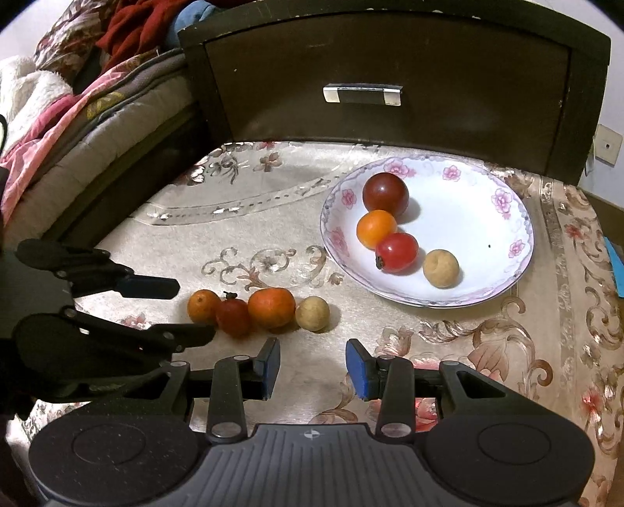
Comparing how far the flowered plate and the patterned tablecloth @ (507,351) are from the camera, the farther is the flowered plate.
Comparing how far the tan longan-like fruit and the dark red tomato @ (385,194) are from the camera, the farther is the dark red tomato.
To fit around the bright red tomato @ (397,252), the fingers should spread 1.2 inches.
